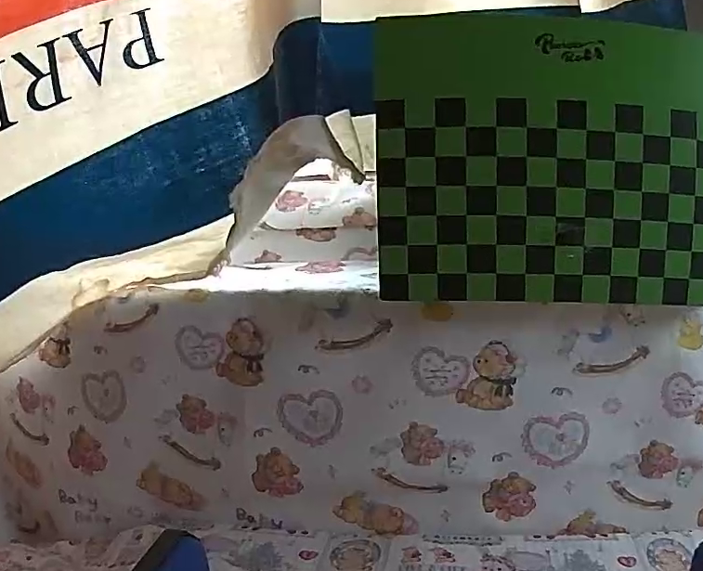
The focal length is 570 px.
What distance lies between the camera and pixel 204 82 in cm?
29.9

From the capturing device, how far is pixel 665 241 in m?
0.23

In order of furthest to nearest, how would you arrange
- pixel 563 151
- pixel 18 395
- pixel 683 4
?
pixel 18 395
pixel 683 4
pixel 563 151

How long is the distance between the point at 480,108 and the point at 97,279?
232 millimetres

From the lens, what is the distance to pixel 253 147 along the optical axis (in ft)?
1.03

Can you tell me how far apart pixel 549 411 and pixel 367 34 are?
0.26 metres

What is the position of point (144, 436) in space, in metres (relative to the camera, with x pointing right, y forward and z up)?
(-0.129, 0.323, -0.087)

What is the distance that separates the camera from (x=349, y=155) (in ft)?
0.91

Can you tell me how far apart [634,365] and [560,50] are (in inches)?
6.31

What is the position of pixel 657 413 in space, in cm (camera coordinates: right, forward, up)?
(16.1, 26.5, -6.5)

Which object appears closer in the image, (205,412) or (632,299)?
(632,299)

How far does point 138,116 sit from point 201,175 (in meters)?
0.05

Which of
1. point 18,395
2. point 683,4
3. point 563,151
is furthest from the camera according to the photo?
point 18,395

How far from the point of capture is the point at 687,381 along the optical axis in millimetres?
257

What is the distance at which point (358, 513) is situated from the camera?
30.5 centimetres

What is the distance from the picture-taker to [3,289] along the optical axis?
0.28 m

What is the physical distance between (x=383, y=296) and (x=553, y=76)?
126mm

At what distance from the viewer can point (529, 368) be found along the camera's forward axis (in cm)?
27.5

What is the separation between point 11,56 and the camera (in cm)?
22.8

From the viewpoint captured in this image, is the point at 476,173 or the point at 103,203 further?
the point at 103,203

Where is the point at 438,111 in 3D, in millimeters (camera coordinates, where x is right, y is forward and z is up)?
(36, 240, 77)

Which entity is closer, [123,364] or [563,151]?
[563,151]

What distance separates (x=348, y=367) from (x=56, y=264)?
0.17 meters
